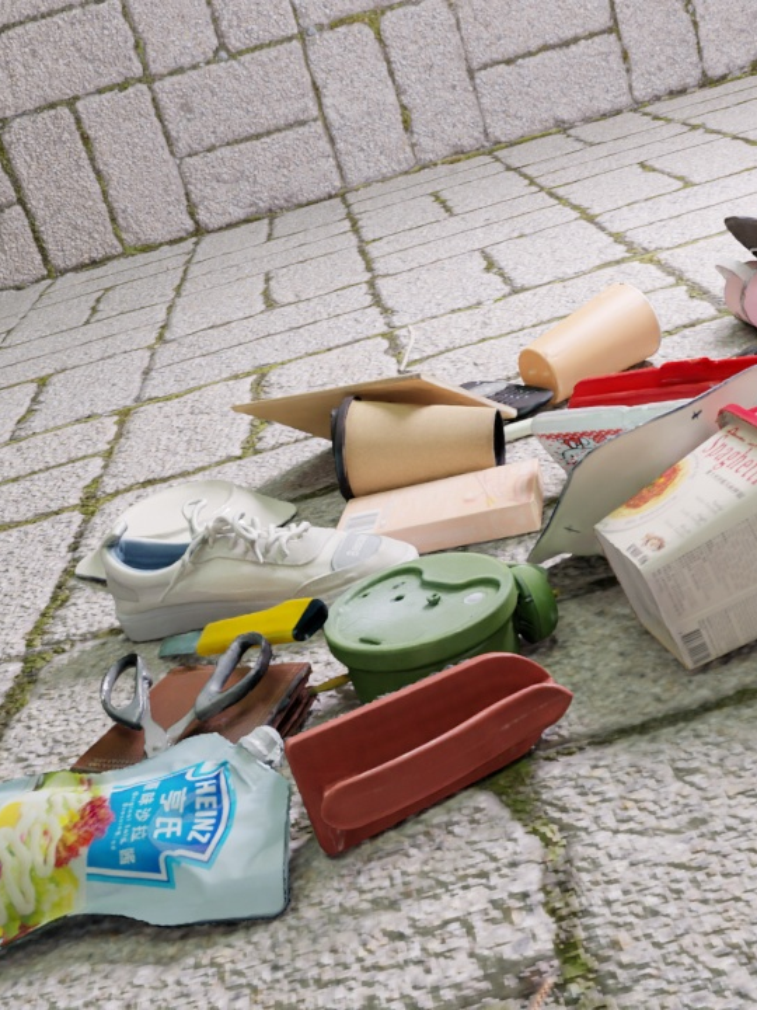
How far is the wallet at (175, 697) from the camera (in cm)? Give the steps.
Edges: (74, 762), (308, 717)
True span across the line of sight ≈ 14.2 cm
Span in the image = √((308 - 74)² + (762 - 717)²) = 238 px
Focal length ≈ 1290 px
Distance = focal length · true span / span in the image = 1290 · 14.2 / 238 = 77.0 cm
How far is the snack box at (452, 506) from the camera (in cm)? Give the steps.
Edges: (338, 528), (542, 487)
True span across the line of sight ≈ 15.8 cm
Span in the image = √((542 - 338)² + (528 - 487)²) = 208 px
Distance = focal length · true span / span in the image = 1290 · 15.8 / 208 = 98.0 cm
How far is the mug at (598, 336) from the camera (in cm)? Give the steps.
Edges: (523, 383), (647, 300)
True span across the line of sight ≈ 13.9 cm
Span in the image = √((647 - 523)² + (383 - 300)²) = 149 px
Distance = focal length · true span / span in the image = 1290 · 13.9 / 149 = 120.3 cm
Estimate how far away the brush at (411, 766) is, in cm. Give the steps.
Edges: (308, 817), (567, 688)
True span across the line of sight ≈ 14.8 cm
Span in the image = √((567 - 308)² + (817 - 688)²) = 289 px
Distance = focal length · true span / span in the image = 1290 · 14.8 / 289 = 66.1 cm
